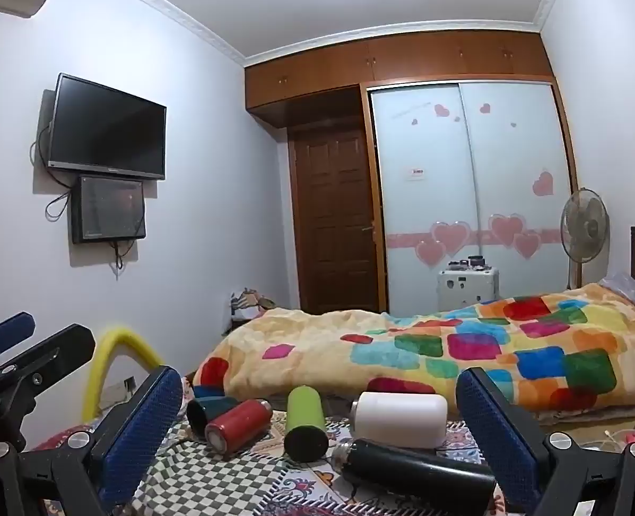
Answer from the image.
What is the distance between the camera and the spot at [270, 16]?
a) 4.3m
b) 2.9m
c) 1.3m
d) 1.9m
d) 1.9m
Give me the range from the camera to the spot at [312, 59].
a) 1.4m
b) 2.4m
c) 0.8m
b) 2.4m
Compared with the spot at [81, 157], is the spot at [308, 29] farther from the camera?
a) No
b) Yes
b) Yes
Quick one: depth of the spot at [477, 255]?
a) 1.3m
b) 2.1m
b) 2.1m
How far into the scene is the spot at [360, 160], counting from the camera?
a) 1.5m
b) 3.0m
b) 3.0m
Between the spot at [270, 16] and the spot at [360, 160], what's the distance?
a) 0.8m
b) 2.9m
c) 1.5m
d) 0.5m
c) 1.5m
